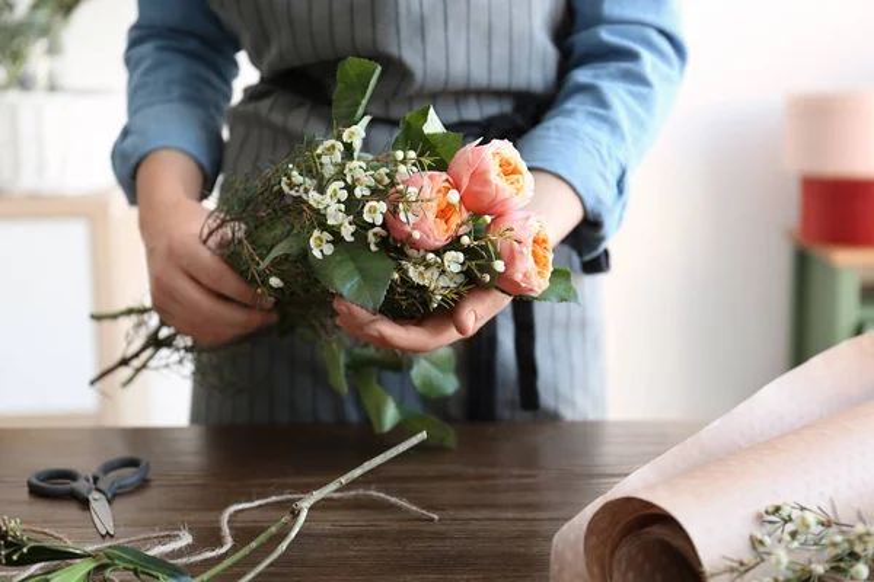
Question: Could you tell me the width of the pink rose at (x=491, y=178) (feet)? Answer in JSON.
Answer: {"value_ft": 0.2}

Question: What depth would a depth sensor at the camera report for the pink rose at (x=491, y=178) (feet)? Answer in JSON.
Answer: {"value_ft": 4.2}

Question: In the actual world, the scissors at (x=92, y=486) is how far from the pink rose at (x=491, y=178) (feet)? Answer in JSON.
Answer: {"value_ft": 1.5}

